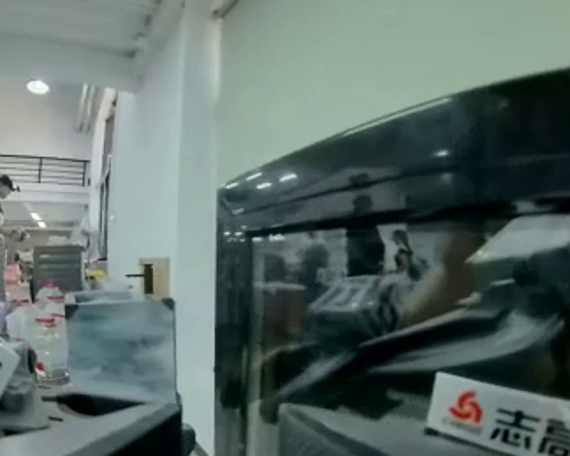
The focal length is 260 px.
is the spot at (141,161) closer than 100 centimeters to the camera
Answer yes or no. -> no
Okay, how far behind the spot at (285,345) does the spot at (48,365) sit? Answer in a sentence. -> Taking the spot at (285,345) as the reference, the spot at (48,365) is farther away by 97 centimeters.
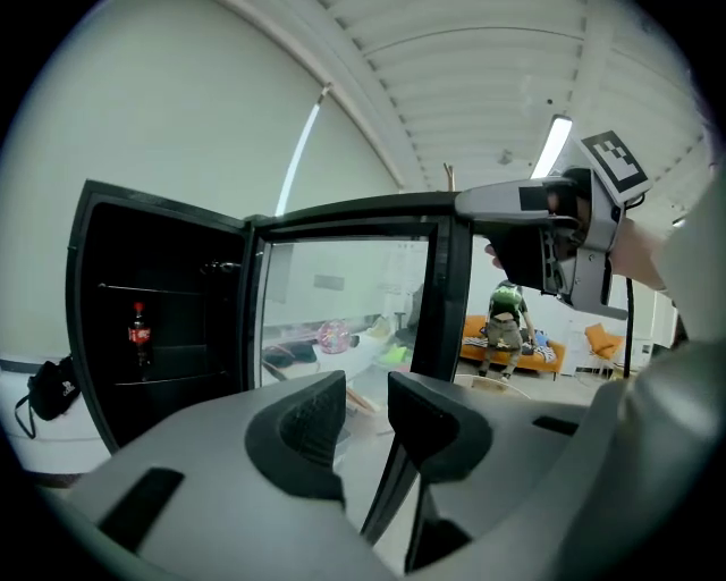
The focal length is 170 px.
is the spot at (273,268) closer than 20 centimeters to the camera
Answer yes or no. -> no
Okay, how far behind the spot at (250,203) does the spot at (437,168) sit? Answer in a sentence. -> Taking the spot at (250,203) as the reference, the spot at (437,168) is farther away by 149 centimeters.
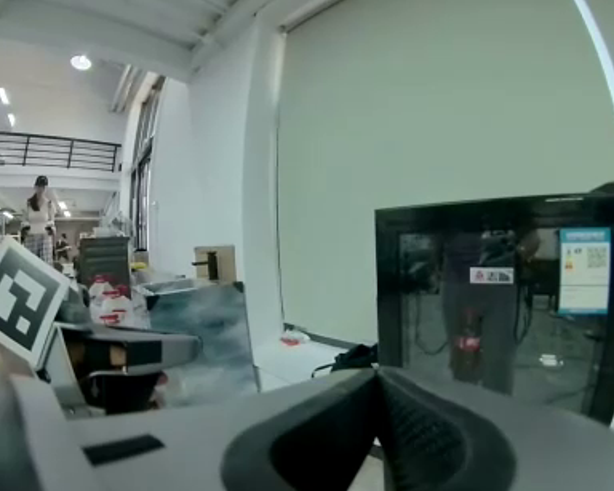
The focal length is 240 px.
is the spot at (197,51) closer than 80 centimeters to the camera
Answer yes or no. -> no
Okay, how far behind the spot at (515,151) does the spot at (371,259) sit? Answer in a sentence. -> Taking the spot at (515,151) as the reference, the spot at (371,259) is farther away by 45 centimeters.
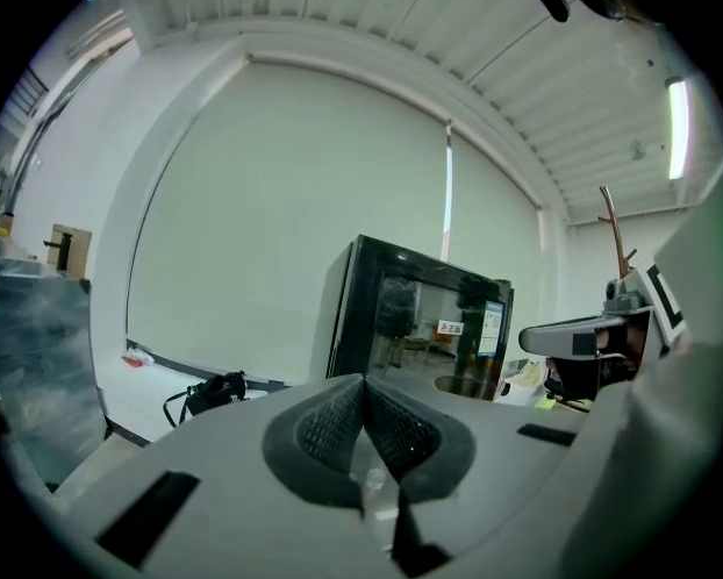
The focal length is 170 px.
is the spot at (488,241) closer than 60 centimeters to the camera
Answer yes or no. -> no
